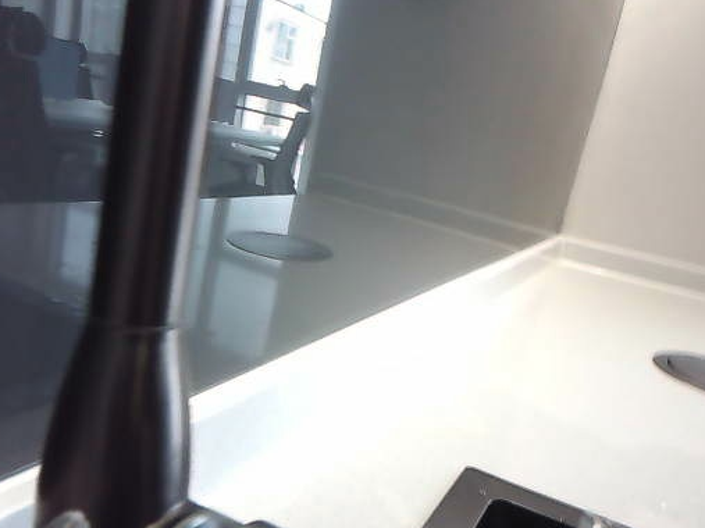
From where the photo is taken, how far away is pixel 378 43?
428mm

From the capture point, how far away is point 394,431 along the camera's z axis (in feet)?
1.48

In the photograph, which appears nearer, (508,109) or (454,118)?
(454,118)

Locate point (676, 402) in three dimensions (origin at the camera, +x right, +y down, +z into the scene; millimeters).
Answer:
(327, 140, 618)

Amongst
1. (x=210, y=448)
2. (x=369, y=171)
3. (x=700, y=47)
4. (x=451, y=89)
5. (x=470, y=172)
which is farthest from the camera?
(x=700, y=47)

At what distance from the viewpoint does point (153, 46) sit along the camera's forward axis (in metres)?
0.16

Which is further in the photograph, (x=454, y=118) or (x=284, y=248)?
(x=454, y=118)

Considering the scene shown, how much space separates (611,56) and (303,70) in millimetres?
934

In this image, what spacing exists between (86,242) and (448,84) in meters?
0.38

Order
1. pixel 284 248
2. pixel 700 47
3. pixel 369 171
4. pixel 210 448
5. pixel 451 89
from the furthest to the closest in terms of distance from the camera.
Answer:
pixel 700 47 → pixel 451 89 → pixel 369 171 → pixel 284 248 → pixel 210 448

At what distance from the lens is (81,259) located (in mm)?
257

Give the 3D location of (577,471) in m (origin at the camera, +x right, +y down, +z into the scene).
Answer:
(0.161, 0.148, 0.439)

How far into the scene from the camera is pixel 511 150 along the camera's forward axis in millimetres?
757

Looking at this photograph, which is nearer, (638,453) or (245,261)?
(245,261)

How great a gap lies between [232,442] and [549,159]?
0.73 m

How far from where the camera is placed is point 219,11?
163 mm

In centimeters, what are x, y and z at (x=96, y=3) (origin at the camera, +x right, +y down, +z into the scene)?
(-9.2, -9.4, 23.8)

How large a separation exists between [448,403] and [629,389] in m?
0.23

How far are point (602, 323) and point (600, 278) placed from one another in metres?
0.34

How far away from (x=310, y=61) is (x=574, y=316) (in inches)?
25.76

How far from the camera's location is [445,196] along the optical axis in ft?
2.01

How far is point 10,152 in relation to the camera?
0.22 metres

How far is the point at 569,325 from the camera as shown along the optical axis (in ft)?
2.74
